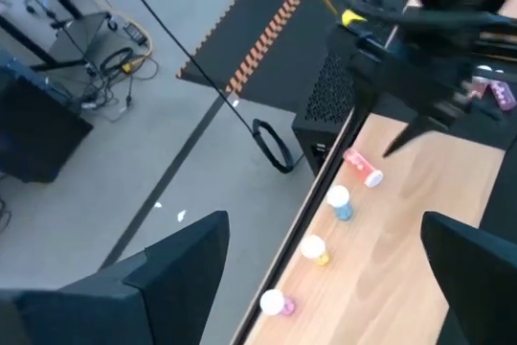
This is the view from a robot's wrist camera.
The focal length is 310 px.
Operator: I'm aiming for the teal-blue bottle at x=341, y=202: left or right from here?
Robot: Right for the teal-blue bottle at x=341, y=202.
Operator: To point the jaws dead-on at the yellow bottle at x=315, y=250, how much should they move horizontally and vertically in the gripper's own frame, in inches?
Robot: Move the gripper 0.4 inches right and 5.9 inches down.
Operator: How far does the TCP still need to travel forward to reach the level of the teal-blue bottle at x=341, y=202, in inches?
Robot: About 9.8 inches.
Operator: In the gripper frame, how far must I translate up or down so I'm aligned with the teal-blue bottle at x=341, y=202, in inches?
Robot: Shift 4.1 inches down.
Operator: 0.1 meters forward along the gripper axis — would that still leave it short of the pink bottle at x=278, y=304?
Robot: Yes
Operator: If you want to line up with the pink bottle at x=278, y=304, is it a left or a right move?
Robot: For the pink bottle at x=278, y=304, it's left.
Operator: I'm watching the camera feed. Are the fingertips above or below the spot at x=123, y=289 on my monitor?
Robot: In the camera image, the fingertips are above the spot at x=123, y=289.
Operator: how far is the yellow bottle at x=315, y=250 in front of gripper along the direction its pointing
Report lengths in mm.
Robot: Approx. 212 millimeters.
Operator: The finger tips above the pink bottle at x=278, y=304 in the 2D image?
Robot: Yes.
